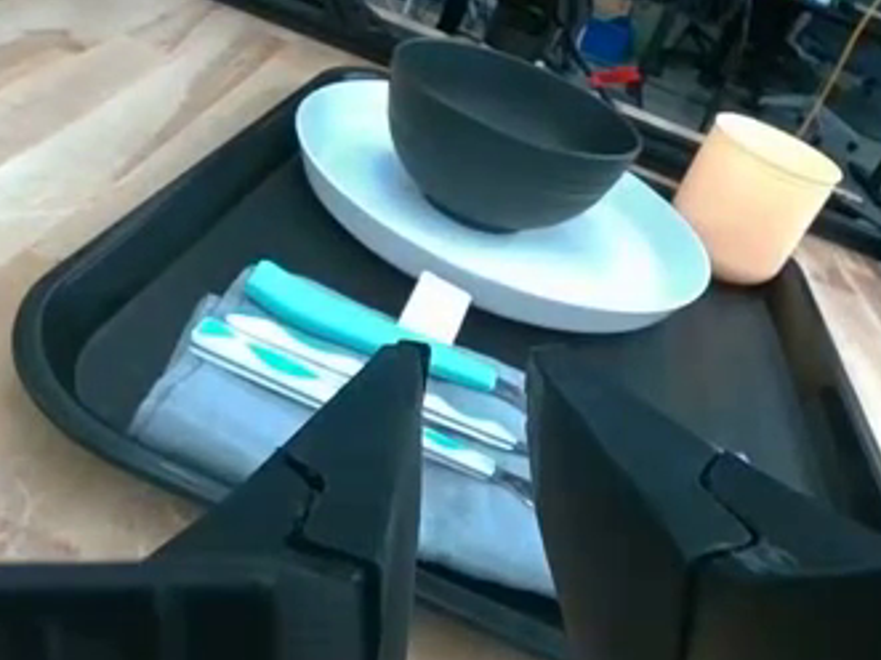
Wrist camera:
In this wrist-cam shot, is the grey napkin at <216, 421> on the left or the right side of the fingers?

left

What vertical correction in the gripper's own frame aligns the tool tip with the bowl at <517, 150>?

5.2 cm down

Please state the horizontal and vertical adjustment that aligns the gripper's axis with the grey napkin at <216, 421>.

7.6 cm left / 10.1 cm down

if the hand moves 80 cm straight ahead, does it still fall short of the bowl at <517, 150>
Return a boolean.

false

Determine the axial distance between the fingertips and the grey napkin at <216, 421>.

15.3 cm

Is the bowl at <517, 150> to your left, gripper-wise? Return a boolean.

false

